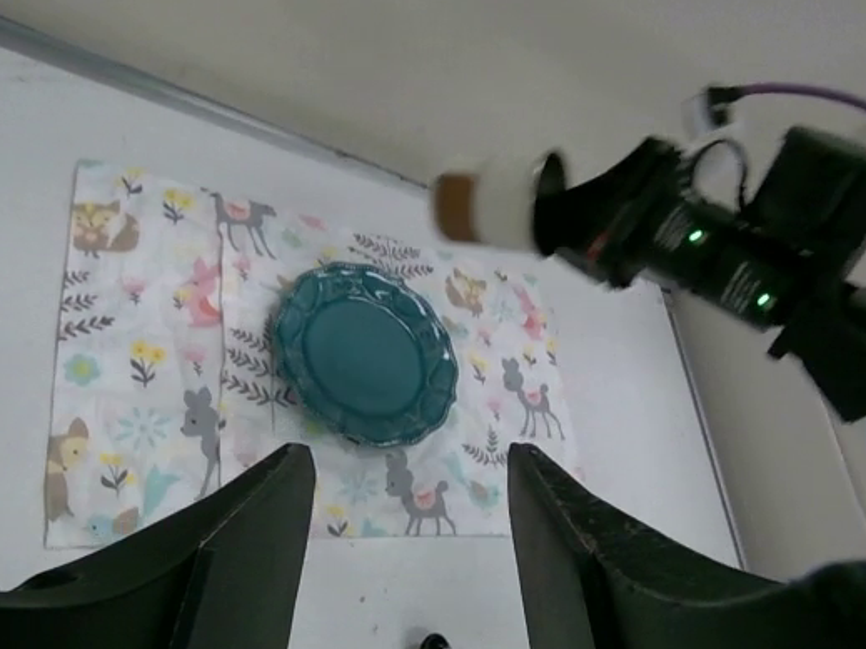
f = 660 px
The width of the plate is one hundred ninety-nine millimetres.
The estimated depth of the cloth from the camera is five hundred forty-three millimetres.
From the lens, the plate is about six hundred sixty-six millimetres away.
